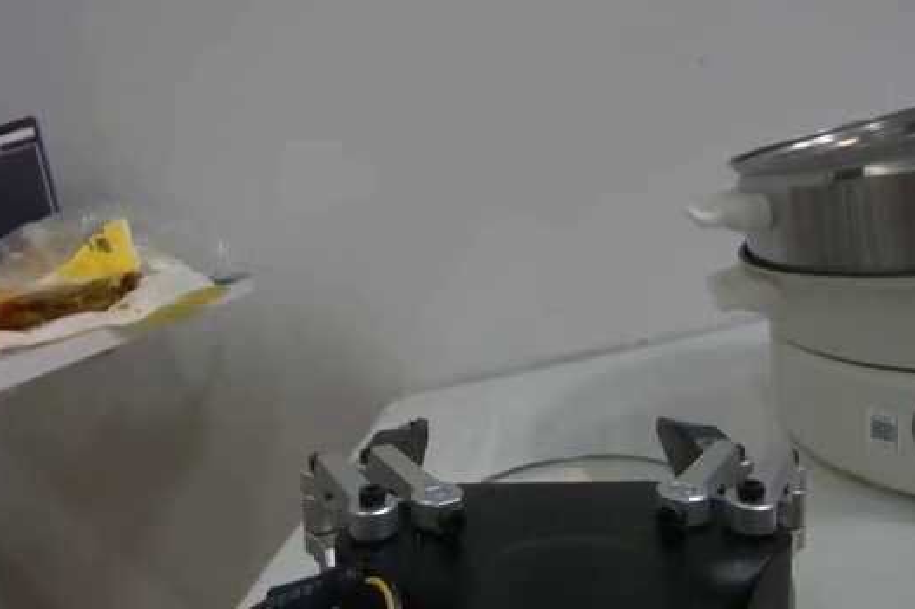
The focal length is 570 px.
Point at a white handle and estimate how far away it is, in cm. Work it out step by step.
Pixel: (738, 210)
Endpoints: (688, 211), (770, 211)
Apparent size = 770 − 688 = 82 px
Real size ≈ 5.3 cm
Depth = focal length × real size / apparent size = 570 × 5.3 / 82 = 36.8 cm
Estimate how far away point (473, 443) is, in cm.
58.1
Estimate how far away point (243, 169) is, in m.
0.749
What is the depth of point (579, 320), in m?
0.749
